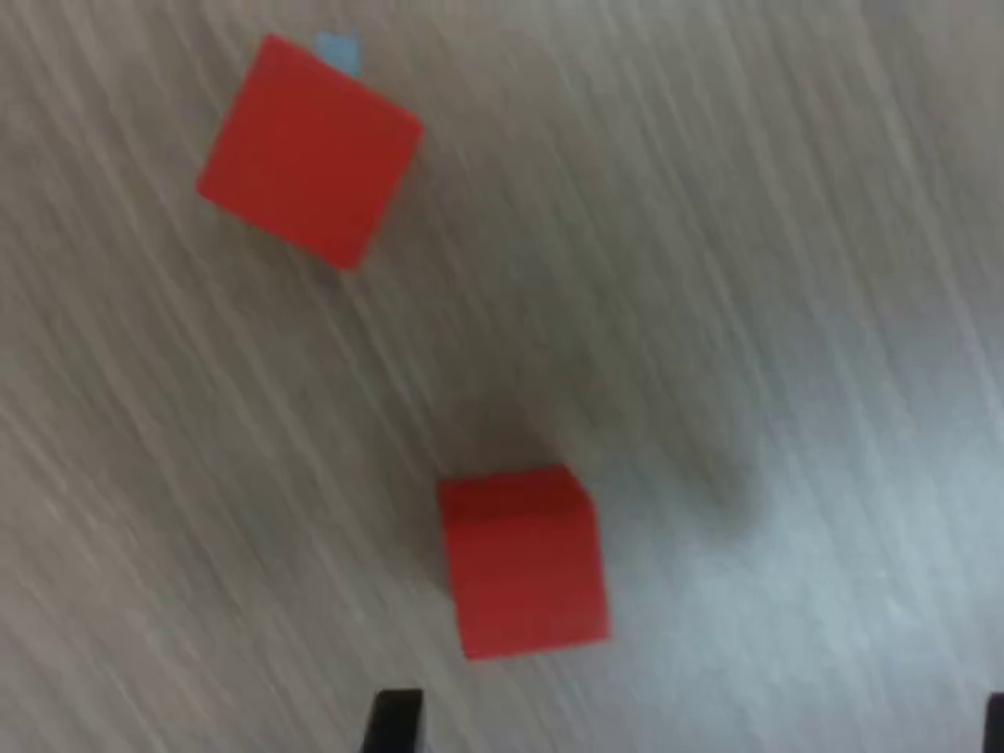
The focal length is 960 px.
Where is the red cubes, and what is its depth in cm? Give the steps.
Pixel: (308, 149)
Endpoints: (231, 113), (391, 193)
Apparent size = √((391 − 231)² + (193 − 113)²) = 179 px
Physical size ≈ 2.5 cm
Depth = focal length × physical size / apparent size = 960 × 2.5 / 179 = 13.4 cm
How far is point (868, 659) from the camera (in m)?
0.20
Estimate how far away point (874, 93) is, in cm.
17.6
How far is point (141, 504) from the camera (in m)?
0.18
